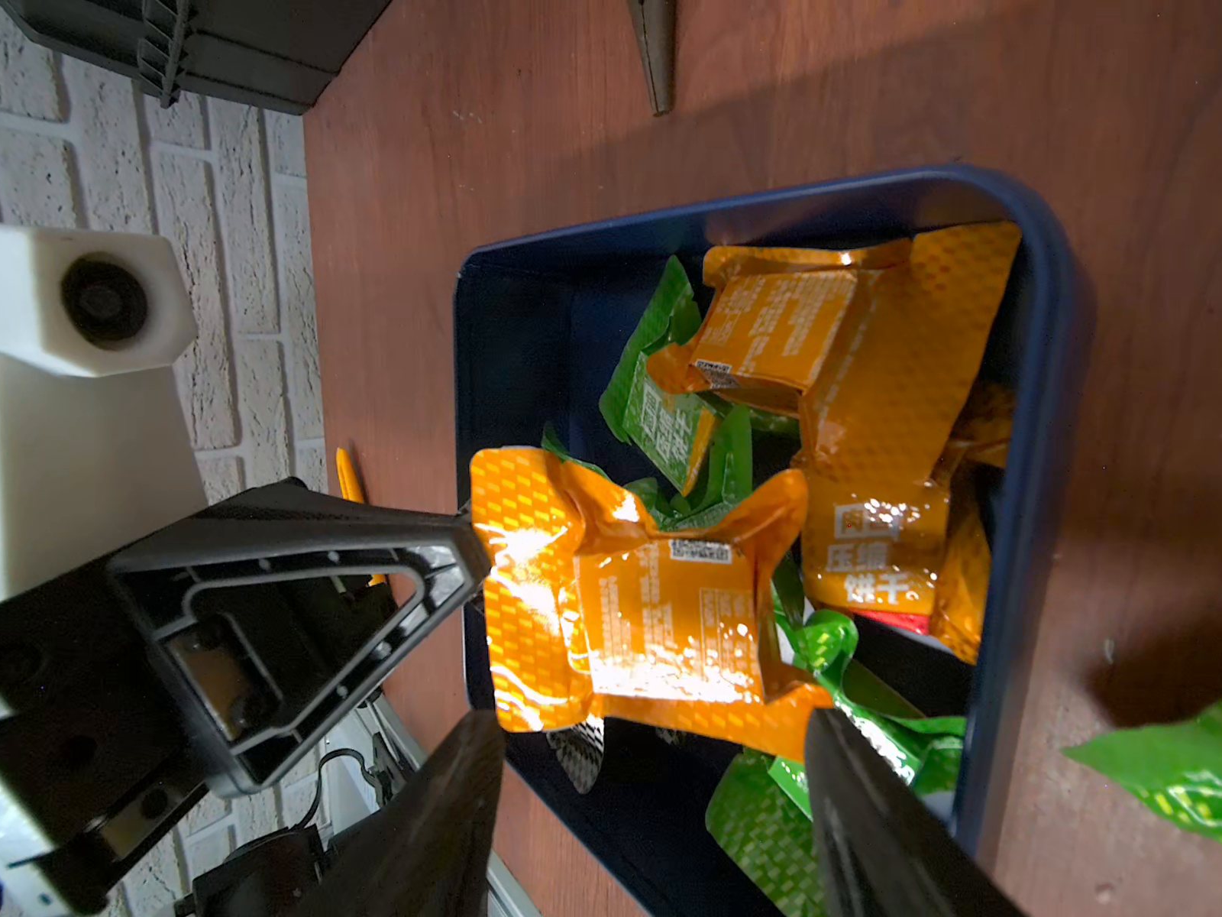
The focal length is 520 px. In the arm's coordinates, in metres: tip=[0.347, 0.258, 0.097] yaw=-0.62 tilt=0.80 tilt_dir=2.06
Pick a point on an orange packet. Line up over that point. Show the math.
Orange packet: at (663, 620)
Spot straight below the gripper: (742, 688)
Gap right in the image: about -0.017 m
Gap up in the image: about 0.011 m
Image right, in the arm's axes = (cos(yaw), sin(yaw)) = (cos(-0.62), sin(-0.62)) = (0.814, -0.581)
Image up, in the arm's axes = (-sin(yaw), cos(yaw)) = (0.581, 0.814)
Move = gap right * image right + gap up * image up = -0.017 * (0.814, -0.581) + 0.011 * (0.581, 0.814) = (-0.007, 0.019) m
Goal = tip + move = (0.347, 0.258) + (-0.007, 0.019) = (0.340, 0.277) m
Distance to move = sqrt((-0.007)^2 + 0.019^2) = 0.02025 m
Lined up to begin with (within 0.02 m)? 0.02025 >= 0.02, so no
